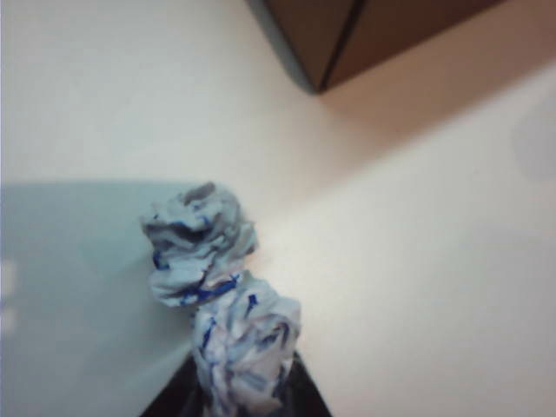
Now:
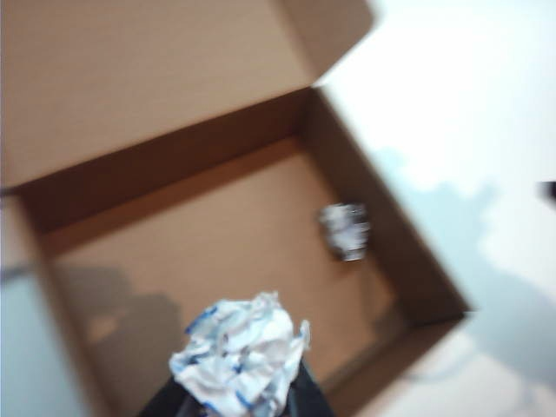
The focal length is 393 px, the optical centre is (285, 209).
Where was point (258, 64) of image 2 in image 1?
out of view
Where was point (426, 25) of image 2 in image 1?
out of view
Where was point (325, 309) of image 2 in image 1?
out of view
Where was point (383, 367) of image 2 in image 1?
out of view
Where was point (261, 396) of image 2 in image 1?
moved
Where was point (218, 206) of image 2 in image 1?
out of view
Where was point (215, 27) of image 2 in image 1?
out of view
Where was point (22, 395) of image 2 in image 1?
out of view
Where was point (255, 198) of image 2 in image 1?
out of view
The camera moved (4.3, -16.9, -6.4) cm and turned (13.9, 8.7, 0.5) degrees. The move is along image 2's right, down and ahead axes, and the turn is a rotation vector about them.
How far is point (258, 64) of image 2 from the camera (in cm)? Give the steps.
Same point in image 1: out of view, so can't triangulate
Estimated depth ≈ 26.5 cm
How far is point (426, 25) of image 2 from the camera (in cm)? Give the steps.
Same point in image 1: out of view, so can't triangulate
Estimated depth ≈ 42.2 cm
